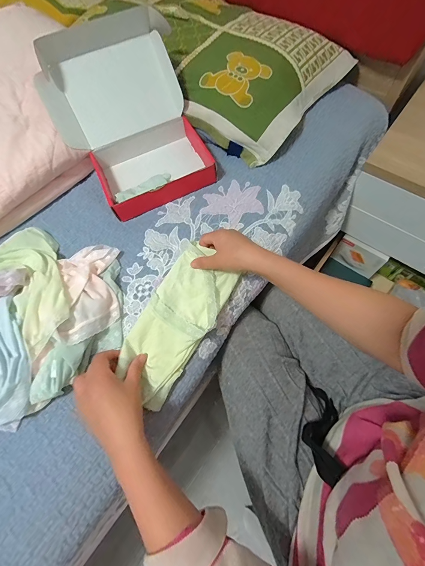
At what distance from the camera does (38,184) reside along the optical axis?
49.0 centimetres

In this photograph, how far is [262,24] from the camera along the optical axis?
0.552 metres

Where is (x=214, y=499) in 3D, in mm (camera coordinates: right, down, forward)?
(4, 549, 737)

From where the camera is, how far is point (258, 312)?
0.531 m

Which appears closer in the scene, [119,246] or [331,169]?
[119,246]

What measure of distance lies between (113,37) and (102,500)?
0.731m

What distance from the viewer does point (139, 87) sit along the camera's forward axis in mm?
511

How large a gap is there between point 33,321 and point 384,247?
2.559ft

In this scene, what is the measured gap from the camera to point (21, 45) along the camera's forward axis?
0.514 m

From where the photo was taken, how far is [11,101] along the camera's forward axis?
1.619ft

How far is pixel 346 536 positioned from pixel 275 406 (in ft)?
0.675

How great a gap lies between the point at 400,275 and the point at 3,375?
95.6 centimetres

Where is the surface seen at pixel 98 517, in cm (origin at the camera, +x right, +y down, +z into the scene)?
(-14.5, 29.8, 37.0)

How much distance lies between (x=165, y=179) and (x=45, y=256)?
246mm

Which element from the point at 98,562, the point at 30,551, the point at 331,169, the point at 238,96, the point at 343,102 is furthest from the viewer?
the point at 98,562

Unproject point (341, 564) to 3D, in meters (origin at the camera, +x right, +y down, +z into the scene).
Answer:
(0.100, 0.216, 0.226)

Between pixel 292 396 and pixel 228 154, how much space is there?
1.519 ft

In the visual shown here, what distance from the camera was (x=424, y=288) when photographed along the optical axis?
788mm

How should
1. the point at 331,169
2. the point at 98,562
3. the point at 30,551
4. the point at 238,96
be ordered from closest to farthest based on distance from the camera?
the point at 30,551, the point at 238,96, the point at 331,169, the point at 98,562

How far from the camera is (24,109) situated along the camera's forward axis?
49.0 centimetres

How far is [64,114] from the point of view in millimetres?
480

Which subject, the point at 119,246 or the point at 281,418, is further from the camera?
the point at 119,246

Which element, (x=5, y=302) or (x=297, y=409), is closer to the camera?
(x=5, y=302)
